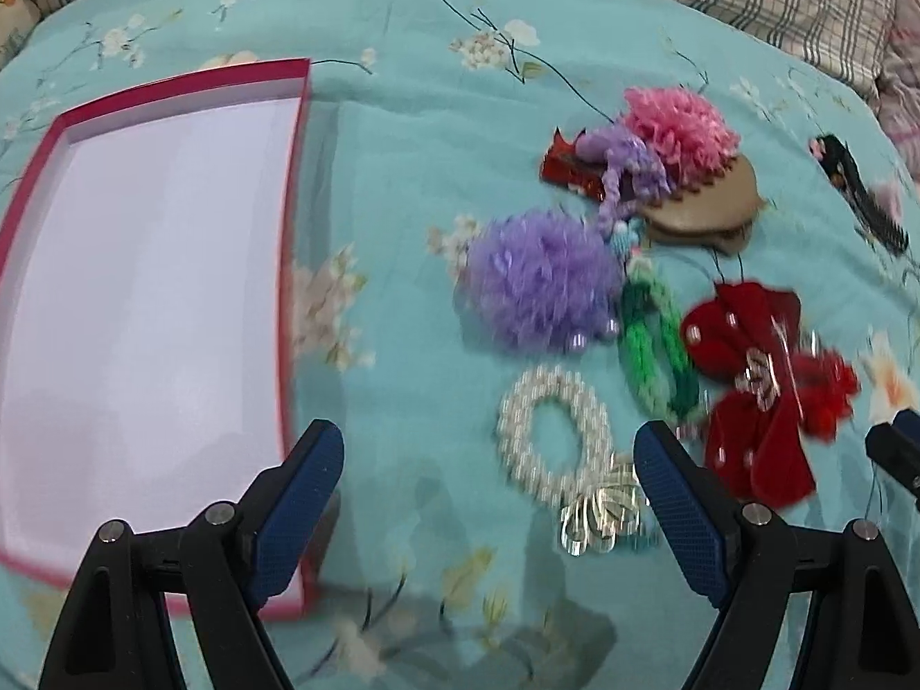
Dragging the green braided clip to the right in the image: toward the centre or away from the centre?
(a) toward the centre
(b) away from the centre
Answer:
b
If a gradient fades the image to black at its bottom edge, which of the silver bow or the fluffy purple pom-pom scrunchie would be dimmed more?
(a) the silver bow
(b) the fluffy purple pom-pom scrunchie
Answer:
a
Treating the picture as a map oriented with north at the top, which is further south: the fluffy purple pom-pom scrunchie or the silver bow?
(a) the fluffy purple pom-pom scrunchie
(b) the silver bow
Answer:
b
